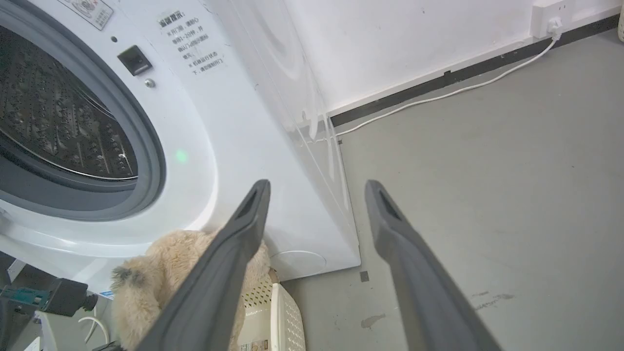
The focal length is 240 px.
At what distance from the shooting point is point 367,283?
0.467 m

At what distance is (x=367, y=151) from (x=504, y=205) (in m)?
0.357

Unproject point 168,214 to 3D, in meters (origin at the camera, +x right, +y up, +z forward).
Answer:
(-0.221, -0.066, 0.369)

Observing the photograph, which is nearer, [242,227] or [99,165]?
[242,227]

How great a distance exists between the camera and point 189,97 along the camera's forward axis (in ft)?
0.728

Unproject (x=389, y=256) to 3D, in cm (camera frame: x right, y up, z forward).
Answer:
(2.8, -3.0, 8.3)

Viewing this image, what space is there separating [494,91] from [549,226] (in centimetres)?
43.6

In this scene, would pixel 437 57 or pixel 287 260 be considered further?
pixel 437 57

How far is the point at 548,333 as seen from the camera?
317 millimetres

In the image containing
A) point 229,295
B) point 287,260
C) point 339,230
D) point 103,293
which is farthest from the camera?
point 103,293

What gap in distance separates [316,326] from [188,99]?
44.5cm

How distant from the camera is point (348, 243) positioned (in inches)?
16.20

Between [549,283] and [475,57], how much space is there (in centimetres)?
63.7

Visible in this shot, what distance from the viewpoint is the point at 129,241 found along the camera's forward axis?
0.417 metres

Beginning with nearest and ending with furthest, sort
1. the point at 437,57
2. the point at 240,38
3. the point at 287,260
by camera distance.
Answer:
the point at 240,38, the point at 287,260, the point at 437,57

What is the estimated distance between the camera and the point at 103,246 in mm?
424

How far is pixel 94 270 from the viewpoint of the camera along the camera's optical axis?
456mm

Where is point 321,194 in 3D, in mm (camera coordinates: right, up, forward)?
(16, -30, 324)

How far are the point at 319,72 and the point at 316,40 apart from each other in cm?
9.1

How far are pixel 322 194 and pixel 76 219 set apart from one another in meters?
0.408

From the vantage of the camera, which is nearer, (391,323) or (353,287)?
(391,323)

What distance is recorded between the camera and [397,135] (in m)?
0.712

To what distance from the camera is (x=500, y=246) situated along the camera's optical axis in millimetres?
418
